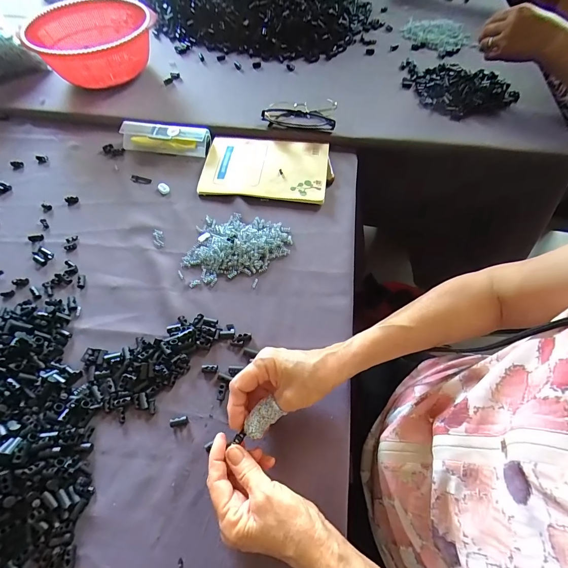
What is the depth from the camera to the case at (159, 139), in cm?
55.4
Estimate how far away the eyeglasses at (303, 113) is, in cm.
55.8
